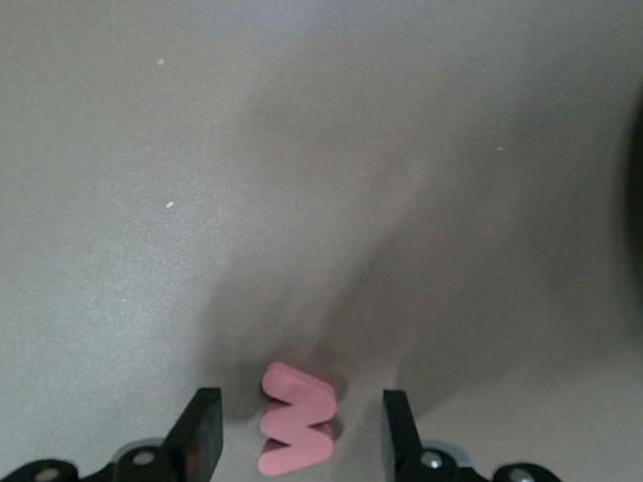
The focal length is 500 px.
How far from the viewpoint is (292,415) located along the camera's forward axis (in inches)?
6.36

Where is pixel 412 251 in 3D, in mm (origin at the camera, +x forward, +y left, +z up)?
(158, -29, -3)

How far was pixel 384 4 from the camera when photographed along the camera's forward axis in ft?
0.488

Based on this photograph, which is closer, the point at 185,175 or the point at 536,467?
the point at 536,467

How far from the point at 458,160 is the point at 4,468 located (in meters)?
0.184

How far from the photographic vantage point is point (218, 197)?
0.517ft

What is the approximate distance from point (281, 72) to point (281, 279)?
0.214 feet

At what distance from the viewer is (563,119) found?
15.1 centimetres

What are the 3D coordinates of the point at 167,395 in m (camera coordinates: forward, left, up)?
(0.167, 0.051, -0.052)

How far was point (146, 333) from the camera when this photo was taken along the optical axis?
164mm

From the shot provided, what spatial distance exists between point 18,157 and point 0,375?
0.239 ft

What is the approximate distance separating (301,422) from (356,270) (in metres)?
0.053

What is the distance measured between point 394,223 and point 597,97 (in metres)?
0.075

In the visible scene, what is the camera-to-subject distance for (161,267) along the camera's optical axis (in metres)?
0.161

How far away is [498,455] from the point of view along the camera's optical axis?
6.56 inches

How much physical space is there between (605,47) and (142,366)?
18.0 centimetres

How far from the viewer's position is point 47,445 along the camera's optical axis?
0.170m

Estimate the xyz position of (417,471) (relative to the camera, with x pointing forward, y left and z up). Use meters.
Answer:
(0.111, -0.022, -0.052)

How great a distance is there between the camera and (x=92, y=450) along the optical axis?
170 millimetres

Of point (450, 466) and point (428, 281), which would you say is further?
point (428, 281)

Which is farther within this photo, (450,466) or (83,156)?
(83,156)
